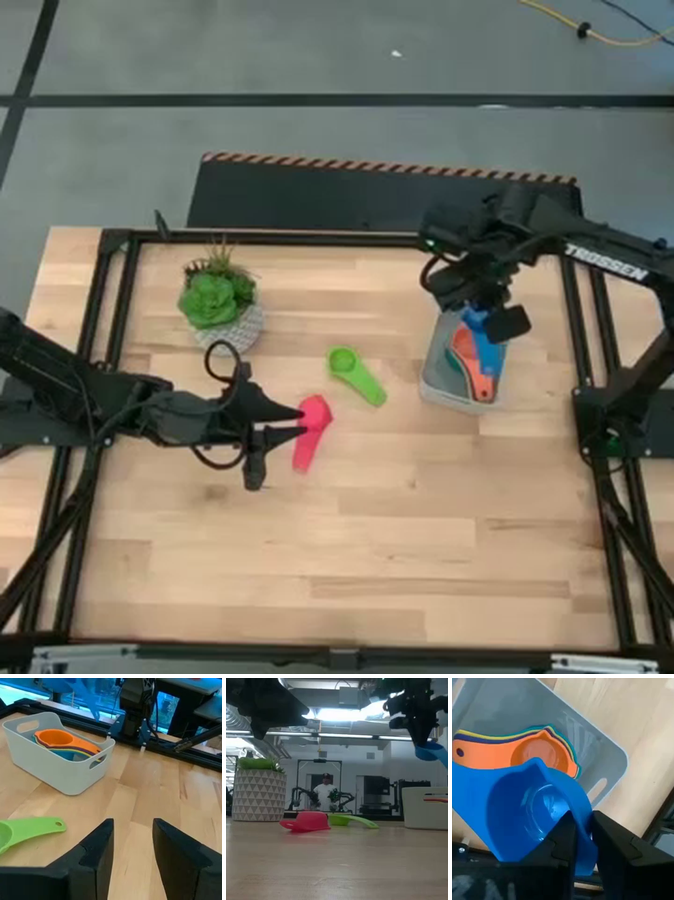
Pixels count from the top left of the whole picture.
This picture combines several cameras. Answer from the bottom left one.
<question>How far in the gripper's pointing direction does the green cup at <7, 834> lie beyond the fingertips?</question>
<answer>Roughly 13.8cm ahead of the tips.</answer>
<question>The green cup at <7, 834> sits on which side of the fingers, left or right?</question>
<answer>Left, no doubt.</answer>
